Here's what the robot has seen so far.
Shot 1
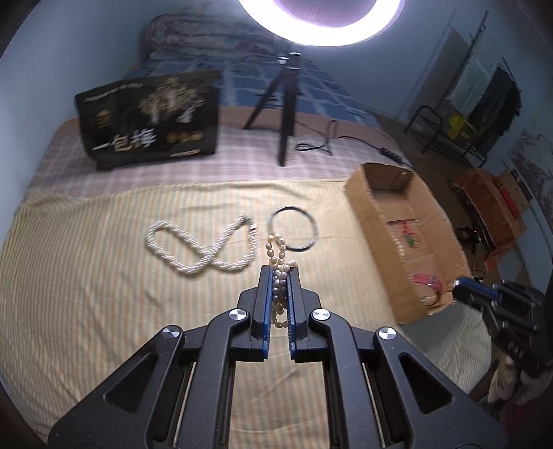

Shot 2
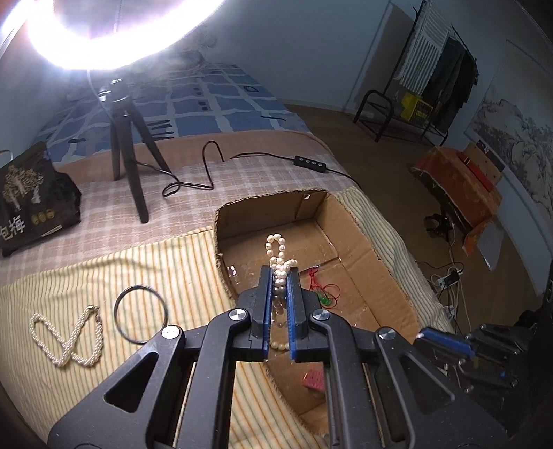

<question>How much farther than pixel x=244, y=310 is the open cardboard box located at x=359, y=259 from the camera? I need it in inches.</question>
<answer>7.3</answer>
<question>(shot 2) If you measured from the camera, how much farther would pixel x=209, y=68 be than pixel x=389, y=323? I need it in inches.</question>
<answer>28.3</answer>
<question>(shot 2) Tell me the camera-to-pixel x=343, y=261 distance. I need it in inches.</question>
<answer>11.6</answer>
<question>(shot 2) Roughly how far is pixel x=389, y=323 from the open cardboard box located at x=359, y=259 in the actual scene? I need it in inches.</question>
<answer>3.9</answer>
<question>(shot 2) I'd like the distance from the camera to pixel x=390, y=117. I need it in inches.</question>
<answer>54.1</answer>
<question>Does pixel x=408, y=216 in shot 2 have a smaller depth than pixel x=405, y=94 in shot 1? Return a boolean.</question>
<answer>true</answer>
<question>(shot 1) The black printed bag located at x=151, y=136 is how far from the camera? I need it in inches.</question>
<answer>10.7</answer>
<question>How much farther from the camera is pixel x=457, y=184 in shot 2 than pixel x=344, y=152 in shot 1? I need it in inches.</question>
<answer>24.1</answer>
